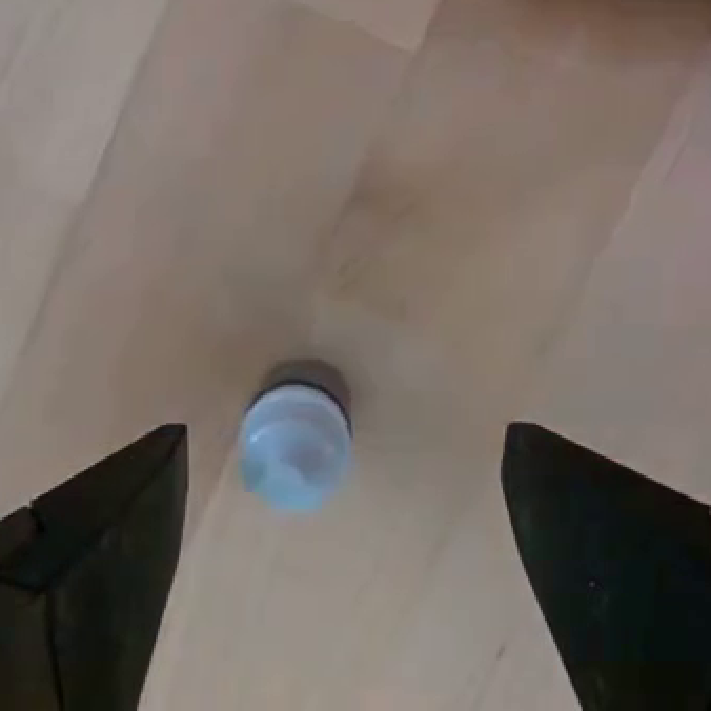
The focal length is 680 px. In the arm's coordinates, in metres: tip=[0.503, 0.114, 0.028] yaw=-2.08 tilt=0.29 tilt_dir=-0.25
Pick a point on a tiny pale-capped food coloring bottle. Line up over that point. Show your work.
Tiny pale-capped food coloring bottle: at (295, 444)
Spot straight below the gripper: (352, 443)
Error right in the picture ≈ -0.009 m
Error up in the picture ≈ 0.000 m
Picture right, in the arm's axes = (cos(yaw), sin(yaw)) = (cos(-2.08), sin(-2.08)) = (-0.487, -0.873)
Picture up, in the arm's axes = (-sin(yaw), cos(yaw)) = (0.873, -0.487)
Move = error right × picture right + error up × picture up = -0.009 × (-0.487, -0.873) + 0.000 × (0.873, -0.487) = (0.004, 0.008) m
Goal = tip + move = (0.503, 0.114) + (0.004, 0.008) = (0.507, 0.122) m
Length of the move = √(0.004² + 0.008²) = 0.009 m
Lined up before the move (within 0.02 m)? 0.009 < 0.02, so yes
